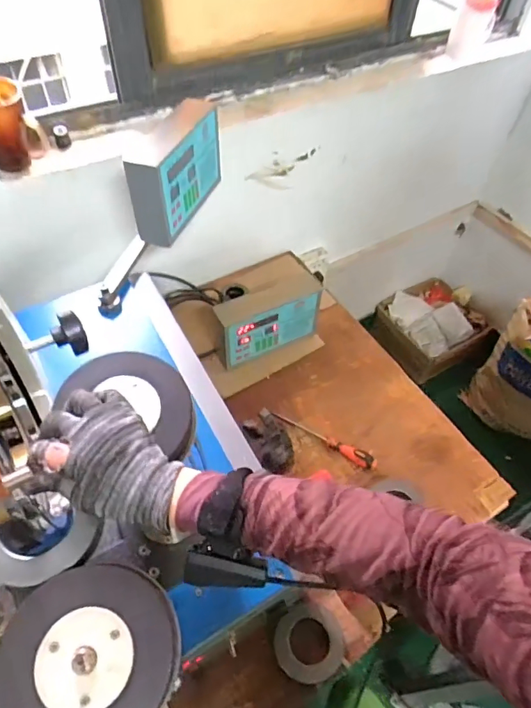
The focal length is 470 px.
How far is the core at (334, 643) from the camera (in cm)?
71.0
